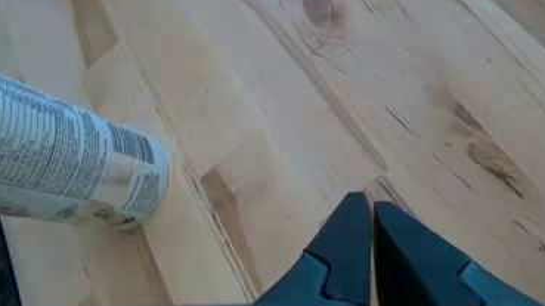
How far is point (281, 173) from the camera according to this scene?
0.819ft

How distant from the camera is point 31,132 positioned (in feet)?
0.70

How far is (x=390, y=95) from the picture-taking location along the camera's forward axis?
0.758 feet

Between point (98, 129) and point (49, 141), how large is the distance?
0.03 metres

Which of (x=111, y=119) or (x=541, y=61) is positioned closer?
(x=541, y=61)

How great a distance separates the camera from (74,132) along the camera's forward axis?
0.754 feet

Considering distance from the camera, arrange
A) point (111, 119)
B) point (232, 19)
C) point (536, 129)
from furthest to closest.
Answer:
point (111, 119)
point (232, 19)
point (536, 129)

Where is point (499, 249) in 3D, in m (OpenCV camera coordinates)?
(0.094, 0.040, 0.190)

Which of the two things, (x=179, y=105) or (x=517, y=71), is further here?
(x=179, y=105)

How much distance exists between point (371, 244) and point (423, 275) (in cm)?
1.5

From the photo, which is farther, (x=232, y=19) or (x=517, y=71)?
(x=232, y=19)

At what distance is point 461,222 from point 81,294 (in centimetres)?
21.7

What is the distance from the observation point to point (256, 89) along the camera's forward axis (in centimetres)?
27.1

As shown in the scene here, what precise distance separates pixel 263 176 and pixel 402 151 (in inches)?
2.93

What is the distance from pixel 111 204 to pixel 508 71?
0.20m

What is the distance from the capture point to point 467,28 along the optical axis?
0.722 ft

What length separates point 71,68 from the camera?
13.92 inches

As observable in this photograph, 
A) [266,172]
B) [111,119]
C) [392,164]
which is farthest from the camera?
[111,119]

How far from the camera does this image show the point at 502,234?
0.625 ft

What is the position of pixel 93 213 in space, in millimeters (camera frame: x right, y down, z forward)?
(-88, 30, 253)

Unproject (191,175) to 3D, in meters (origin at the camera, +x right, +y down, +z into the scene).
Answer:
(-0.044, 0.012, 0.278)

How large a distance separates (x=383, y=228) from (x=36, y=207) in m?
0.19

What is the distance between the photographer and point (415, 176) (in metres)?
0.21
